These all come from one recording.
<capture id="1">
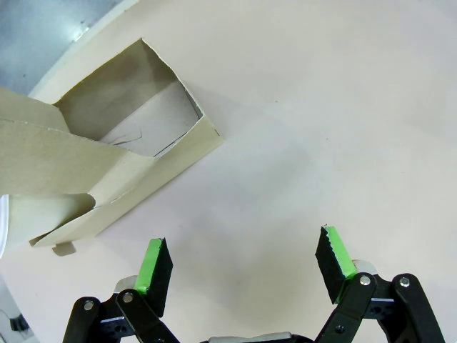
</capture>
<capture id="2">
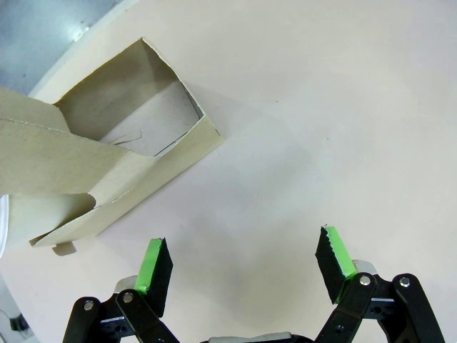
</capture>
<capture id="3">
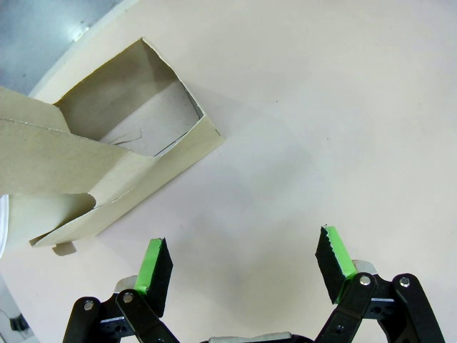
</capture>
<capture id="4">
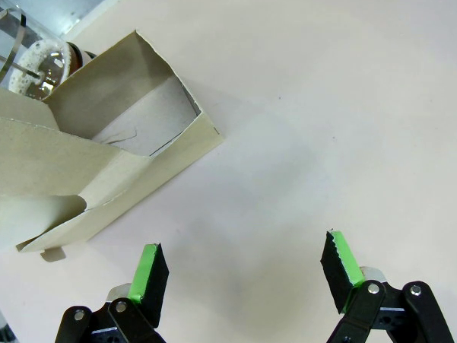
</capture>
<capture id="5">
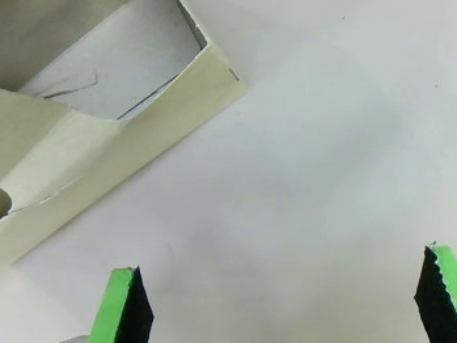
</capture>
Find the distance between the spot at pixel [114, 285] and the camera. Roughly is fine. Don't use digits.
one hundred twenty-six millimetres
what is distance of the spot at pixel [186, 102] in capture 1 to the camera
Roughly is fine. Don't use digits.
two hundred fifty millimetres
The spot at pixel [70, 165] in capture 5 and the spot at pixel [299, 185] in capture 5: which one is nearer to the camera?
the spot at pixel [70, 165] in capture 5
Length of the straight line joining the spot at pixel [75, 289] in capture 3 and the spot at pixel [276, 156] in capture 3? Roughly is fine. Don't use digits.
two hundred eighty-three millimetres
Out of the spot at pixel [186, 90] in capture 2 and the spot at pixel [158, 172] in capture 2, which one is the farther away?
the spot at pixel [186, 90] in capture 2
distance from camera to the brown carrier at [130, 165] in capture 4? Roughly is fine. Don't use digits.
one hundred sixty-five millimetres
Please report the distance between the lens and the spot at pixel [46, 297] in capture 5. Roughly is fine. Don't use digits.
two hundred sixty-four millimetres
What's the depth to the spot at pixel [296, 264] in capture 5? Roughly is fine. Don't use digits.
two hundred thirty-five millimetres
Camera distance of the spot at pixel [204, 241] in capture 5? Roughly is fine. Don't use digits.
two hundred forty-five millimetres
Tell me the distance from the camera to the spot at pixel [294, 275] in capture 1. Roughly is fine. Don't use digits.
two hundred twenty-six millimetres
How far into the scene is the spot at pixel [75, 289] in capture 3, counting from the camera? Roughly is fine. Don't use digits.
two hundred sixty millimetres
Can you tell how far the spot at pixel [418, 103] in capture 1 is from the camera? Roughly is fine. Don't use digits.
two hundred fifteen millimetres
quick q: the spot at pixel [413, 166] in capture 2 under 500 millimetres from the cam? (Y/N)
Y
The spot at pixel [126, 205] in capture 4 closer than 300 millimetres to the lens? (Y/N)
Y
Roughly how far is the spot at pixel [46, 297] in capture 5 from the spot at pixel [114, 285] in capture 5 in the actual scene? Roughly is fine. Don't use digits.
one hundred sixty-four millimetres
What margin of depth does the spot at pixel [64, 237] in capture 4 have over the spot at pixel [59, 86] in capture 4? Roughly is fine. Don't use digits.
forty-two millimetres
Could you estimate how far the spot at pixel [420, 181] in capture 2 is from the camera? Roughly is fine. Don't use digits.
two hundred twelve millimetres
